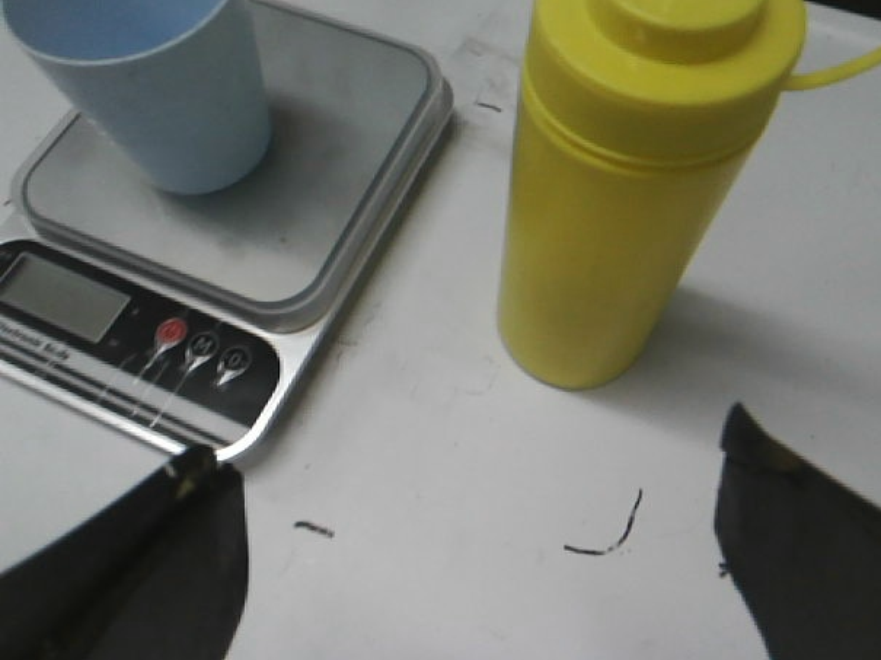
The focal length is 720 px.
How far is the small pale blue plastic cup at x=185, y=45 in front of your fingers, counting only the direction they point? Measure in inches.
5.2 in.
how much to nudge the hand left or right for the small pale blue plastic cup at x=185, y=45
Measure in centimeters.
Left 8.8 cm.
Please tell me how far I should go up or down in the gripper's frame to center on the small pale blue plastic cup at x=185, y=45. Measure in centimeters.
Up 6.5 cm.
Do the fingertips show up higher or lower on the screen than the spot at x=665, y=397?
Lower.
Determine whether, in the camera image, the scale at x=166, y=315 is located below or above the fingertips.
Above.
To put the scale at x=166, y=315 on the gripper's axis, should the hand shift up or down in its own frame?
Down.
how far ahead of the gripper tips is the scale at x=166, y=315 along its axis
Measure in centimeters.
16.5 cm.
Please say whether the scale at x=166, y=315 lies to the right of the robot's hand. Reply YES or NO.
NO.
